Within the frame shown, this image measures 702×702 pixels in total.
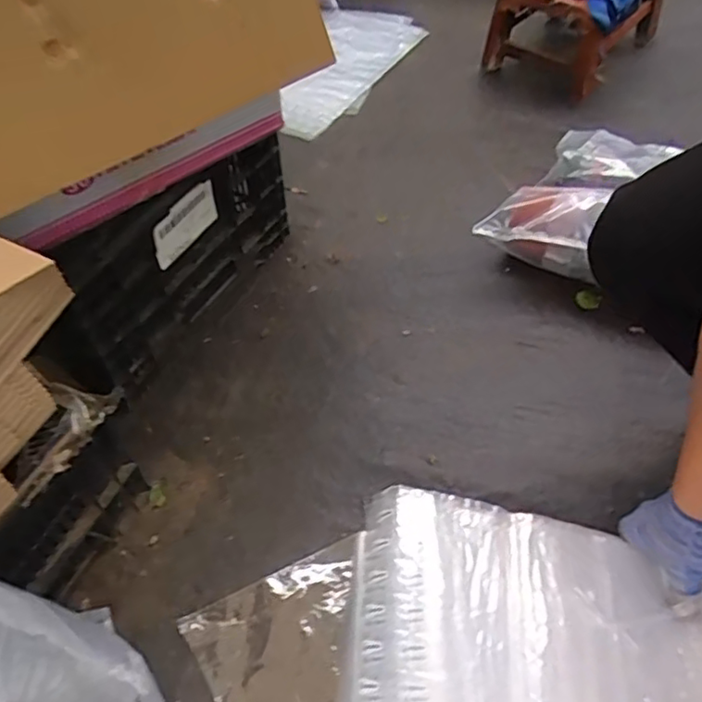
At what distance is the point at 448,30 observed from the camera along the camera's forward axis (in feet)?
4.267

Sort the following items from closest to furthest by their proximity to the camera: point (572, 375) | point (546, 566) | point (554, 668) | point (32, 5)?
point (32, 5) → point (554, 668) → point (546, 566) → point (572, 375)

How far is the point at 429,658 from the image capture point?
523 mm

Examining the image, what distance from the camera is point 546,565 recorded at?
0.590 m

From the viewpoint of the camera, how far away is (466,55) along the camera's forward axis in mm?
1242

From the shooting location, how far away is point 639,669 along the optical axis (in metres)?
0.551

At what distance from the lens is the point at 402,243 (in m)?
0.937

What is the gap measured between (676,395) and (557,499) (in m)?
0.201

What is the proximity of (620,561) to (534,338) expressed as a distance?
305 mm

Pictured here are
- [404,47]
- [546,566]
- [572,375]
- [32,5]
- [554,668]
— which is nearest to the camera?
[32,5]

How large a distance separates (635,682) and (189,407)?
0.546m

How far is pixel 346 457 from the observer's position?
0.727 m

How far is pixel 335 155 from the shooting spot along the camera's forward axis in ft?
3.463

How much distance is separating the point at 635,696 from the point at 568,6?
1.031m

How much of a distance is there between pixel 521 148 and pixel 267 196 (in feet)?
1.526

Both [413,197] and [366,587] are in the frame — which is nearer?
[366,587]

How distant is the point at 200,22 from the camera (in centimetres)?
53.8

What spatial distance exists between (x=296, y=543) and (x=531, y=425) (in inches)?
12.06

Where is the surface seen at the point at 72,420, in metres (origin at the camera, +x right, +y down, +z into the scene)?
(-0.258, 0.065, 0.549)

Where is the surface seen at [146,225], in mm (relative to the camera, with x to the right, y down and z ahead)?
(-236, -145, 680)

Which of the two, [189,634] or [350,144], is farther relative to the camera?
[350,144]

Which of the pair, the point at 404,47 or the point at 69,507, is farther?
the point at 404,47

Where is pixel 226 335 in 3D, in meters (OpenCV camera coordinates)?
(-0.176, -0.022, 0.845)
